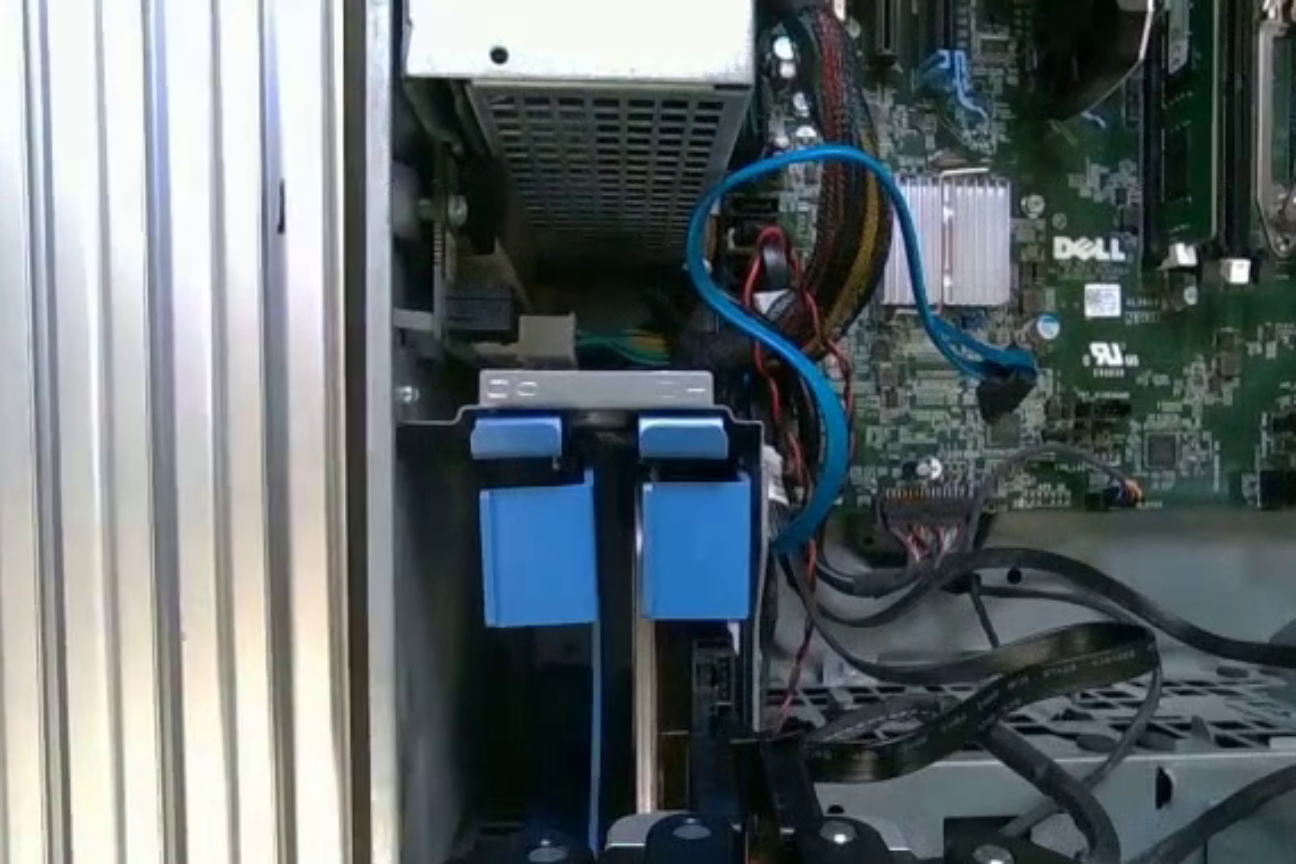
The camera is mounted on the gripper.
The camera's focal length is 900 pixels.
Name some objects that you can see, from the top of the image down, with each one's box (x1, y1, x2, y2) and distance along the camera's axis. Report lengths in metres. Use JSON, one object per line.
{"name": "blue cable", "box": [687, 143, 1037, 553], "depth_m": 0.310}
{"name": "silver heatsink", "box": [882, 175, 1012, 307], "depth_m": 0.303}

